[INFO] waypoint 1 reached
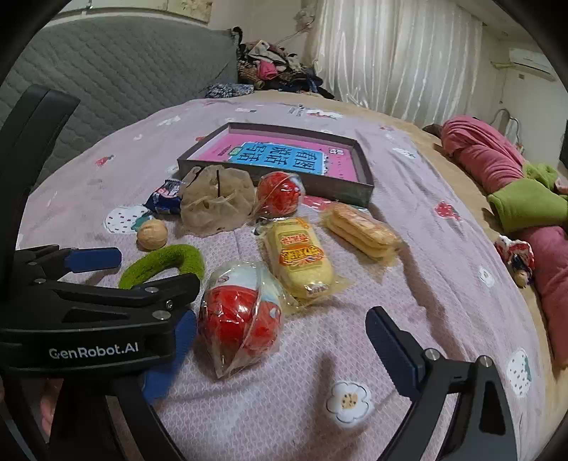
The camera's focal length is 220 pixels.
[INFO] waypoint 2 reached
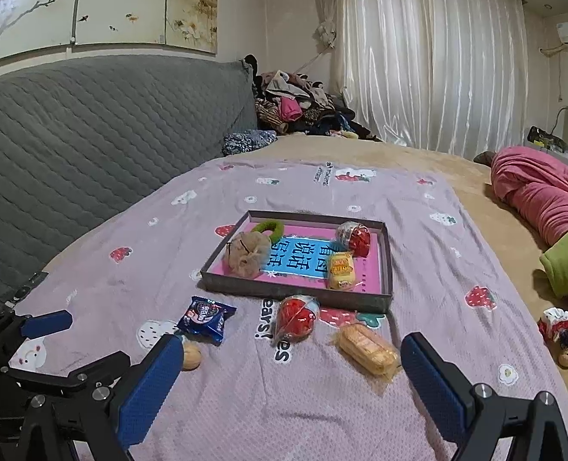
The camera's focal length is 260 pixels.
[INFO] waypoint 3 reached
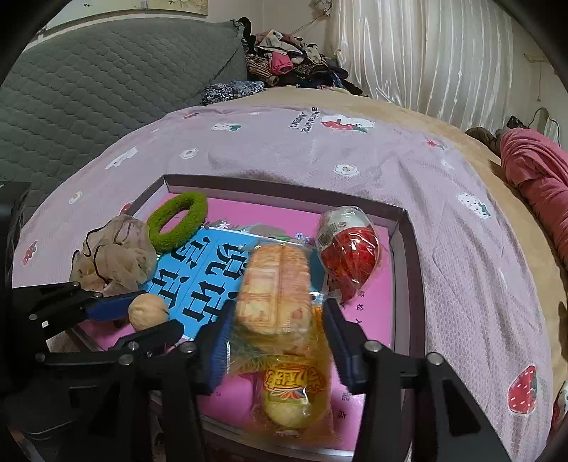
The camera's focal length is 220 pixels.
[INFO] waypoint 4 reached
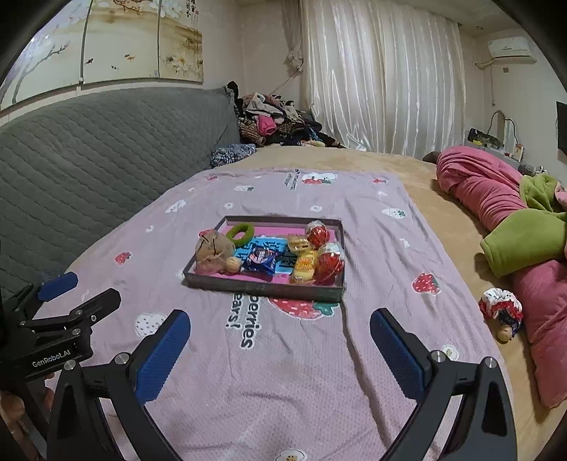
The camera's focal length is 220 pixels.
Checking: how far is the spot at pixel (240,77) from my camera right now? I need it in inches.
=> about 79.3 inches
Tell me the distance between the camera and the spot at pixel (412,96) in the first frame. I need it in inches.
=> about 71.1 inches
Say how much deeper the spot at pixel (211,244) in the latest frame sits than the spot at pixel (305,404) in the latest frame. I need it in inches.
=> about 8.7 inches
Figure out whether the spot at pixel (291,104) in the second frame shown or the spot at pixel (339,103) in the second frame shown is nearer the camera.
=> the spot at pixel (291,104) in the second frame shown
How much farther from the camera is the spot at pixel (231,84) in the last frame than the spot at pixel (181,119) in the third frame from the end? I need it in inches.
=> 24.0 inches
